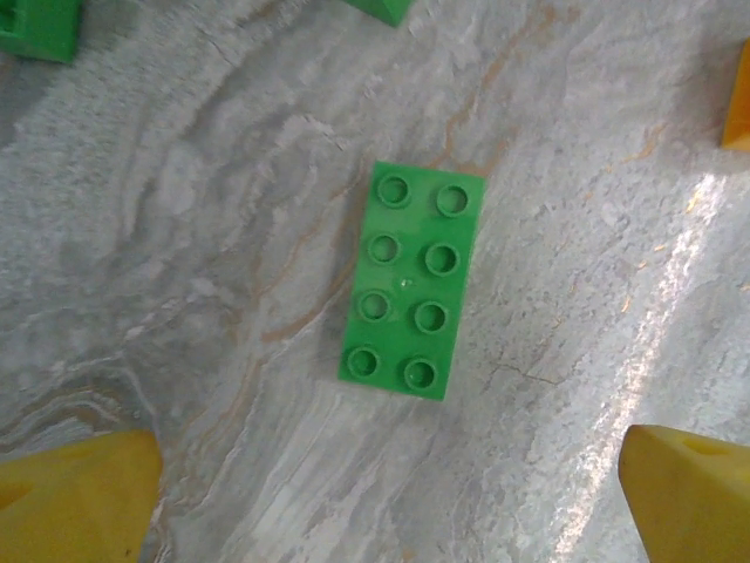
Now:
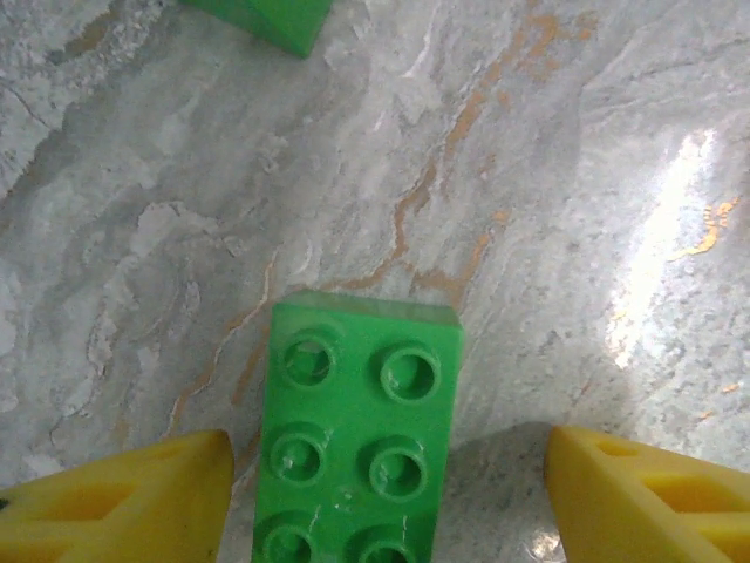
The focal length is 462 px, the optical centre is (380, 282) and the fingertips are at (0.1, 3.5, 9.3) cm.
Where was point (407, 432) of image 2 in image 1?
[448, 238]
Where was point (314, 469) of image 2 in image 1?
[393, 256]
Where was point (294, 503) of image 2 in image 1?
[379, 277]
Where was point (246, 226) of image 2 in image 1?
[351, 131]
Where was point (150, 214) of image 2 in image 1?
[291, 121]
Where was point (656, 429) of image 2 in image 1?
[610, 274]
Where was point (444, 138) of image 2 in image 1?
[480, 80]
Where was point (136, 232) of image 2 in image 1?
[281, 133]
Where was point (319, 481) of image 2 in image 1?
[395, 263]
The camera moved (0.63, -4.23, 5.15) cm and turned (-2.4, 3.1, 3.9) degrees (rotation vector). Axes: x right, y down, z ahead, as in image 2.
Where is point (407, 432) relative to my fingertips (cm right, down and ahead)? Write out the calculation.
Match in image 1: (448, 238)
Lens distortion: small
With the camera's turn undone = (448, 238) rotated by (2.4, -3.1, -3.9) degrees = (419, 215)
Disparity in y = 215 - 432 = -217 px
Pixels from centre = 215 - 282 = -67 px
Depth = (focal length · move down - pixels from centre · move ahead) / disparity = (462 · (-4.23) - (-67) · 5.15) / (-217) = (-1954.26 - (-345.05)) / (-217) = -1609.21 / (-217) = 7.4 cm
Right of the camera = (x - centre x) · depth / focal length = (407 - 380) · 7.4 / 462 = 0.4 cm
Down from the camera = (y - centre y) · depth / focal length = (432 - 282) · 7.4 / 462 = 2.4 cm
Offset = (right, down, depth) - fingertips = (0.4, 2.4, 7.4) - (0.1, 3.5, 9.3) = (0.3, -1.1, -1.9) cm
Between the fingers? no
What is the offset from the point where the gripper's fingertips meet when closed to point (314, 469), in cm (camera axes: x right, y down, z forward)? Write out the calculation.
Match in image 1: (393, 256)
Lens distortion: small
With the camera's turn undone = (393, 256) rotated by (2.4, -3.1, -3.9) degrees = (366, 237)
Disparity in y = 237 - 469 = -232 px
Pixels from centre = 237 - 282 = -45 px
Depth = (focal length · move down - pixels from centre · move ahead) / disparity = (462 · (-4.23) - (-45) · 5.15) / (-232) = (-1954.26 - (-231.75)) / (-232) = -1722.51 / (-232) = 7.4 cm
Right of the camera = (x - centre x) · depth / focal length = (314 - 380) · 7.4 / 462 = -1.1 cm
Down from the camera = (y - centre y) · depth / focal length = (469 - 282) · 7.4 / 462 = 3.0 cm
Offset = (right, down, depth) - fingertips = (-1.1, 3.0, 7.4) - (0.1, 3.5, 9.3) = (-1.2, -0.5, -1.9) cm
Between the fingers? maybe
